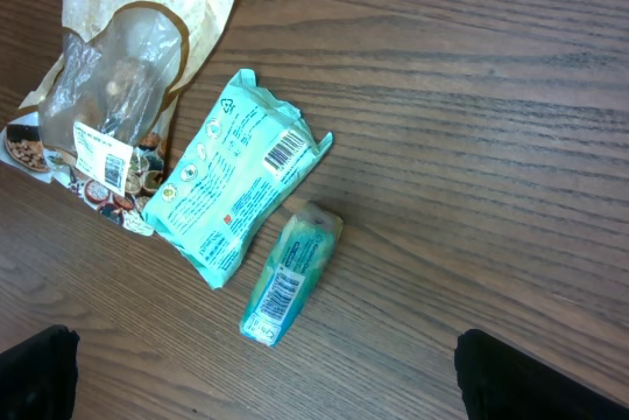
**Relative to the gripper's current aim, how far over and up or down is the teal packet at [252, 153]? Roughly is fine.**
16 millimeters left / 6 millimeters up

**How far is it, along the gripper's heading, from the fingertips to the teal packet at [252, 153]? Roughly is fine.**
around 151 millimeters

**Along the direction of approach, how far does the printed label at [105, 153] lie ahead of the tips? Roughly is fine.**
around 181 millimeters

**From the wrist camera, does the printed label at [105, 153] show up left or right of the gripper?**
left

